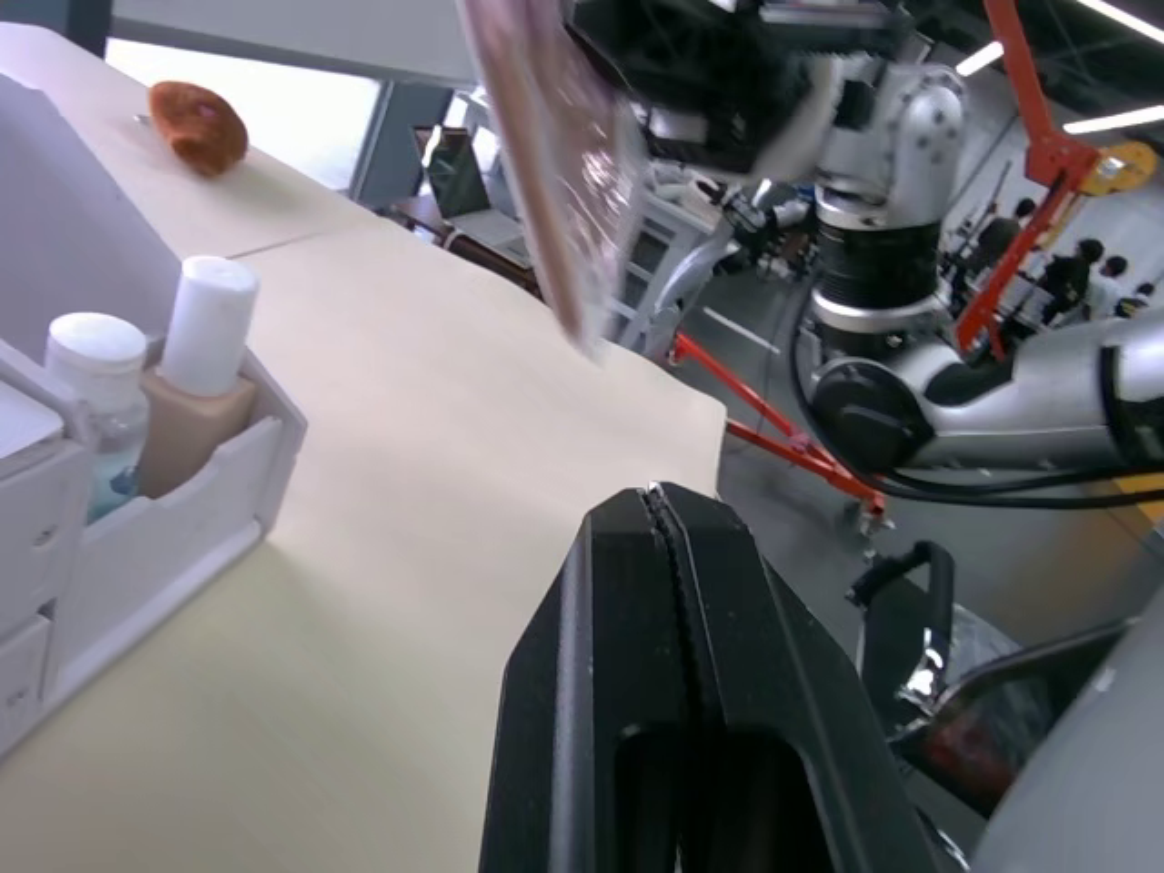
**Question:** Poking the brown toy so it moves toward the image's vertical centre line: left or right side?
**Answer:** Left

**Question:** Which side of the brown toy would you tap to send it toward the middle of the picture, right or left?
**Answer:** Left

